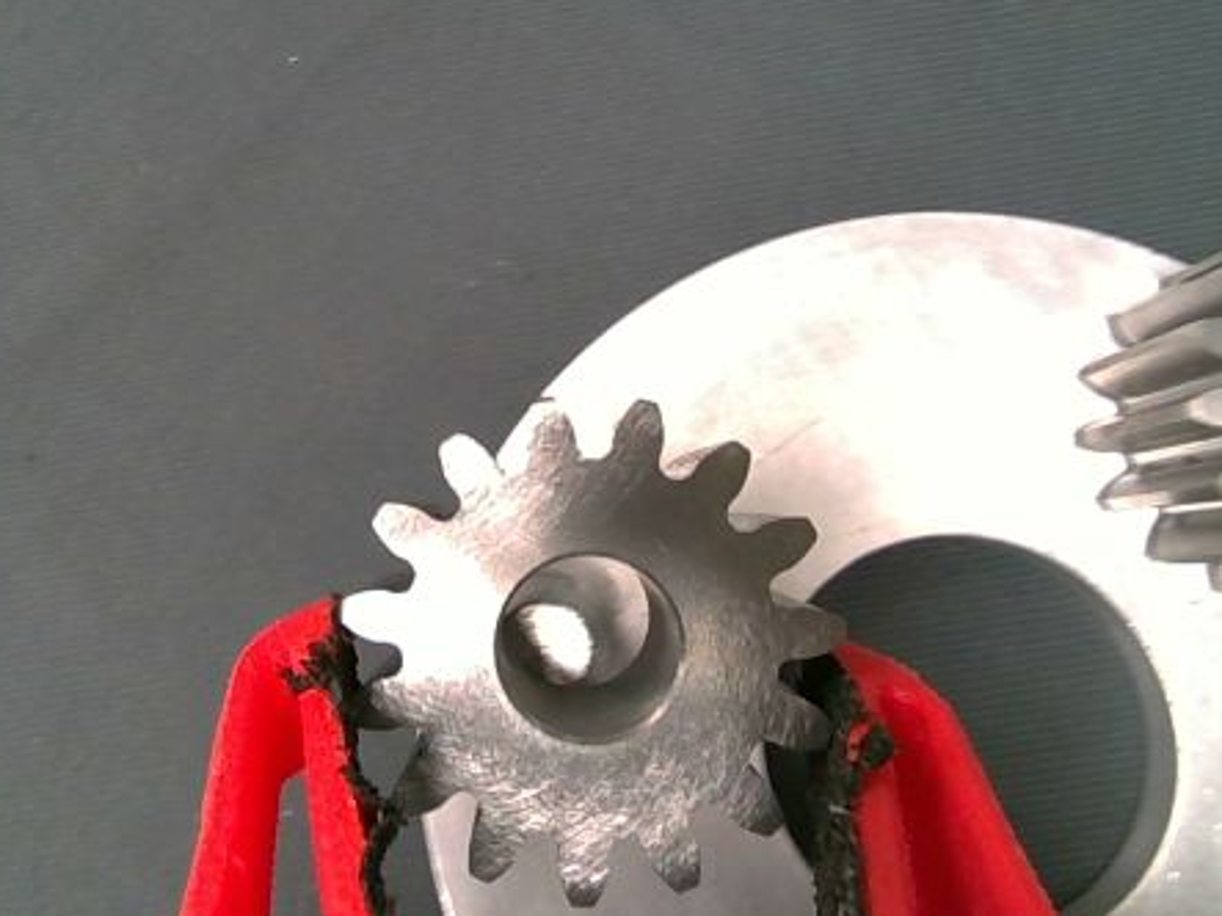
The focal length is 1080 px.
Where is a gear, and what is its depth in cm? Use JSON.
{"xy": [591, 630], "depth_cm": 9.1}
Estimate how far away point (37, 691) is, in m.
0.148
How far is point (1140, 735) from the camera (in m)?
0.137
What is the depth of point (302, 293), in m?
0.155
